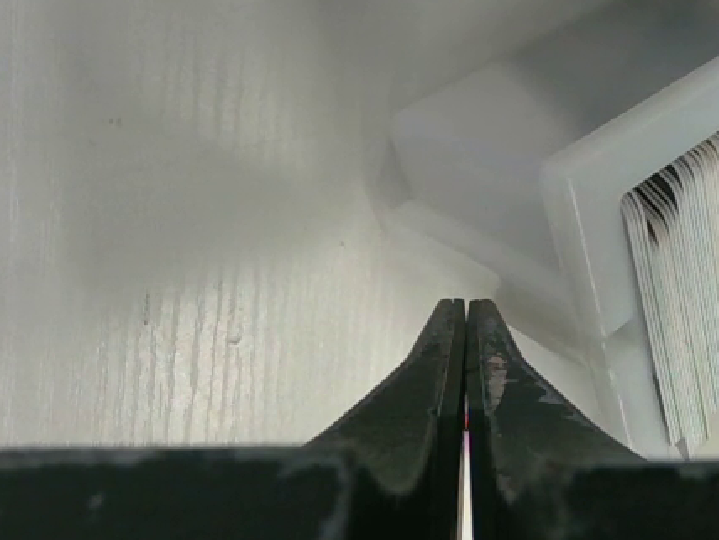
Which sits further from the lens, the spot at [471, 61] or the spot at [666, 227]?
the spot at [471, 61]
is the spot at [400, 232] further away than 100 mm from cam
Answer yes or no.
yes
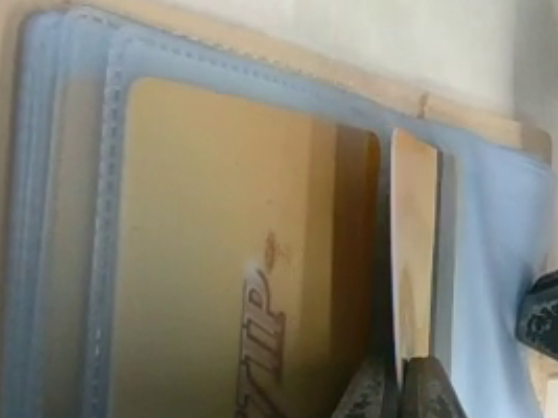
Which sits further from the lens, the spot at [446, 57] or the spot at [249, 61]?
the spot at [446, 57]
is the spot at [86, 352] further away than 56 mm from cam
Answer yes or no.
yes
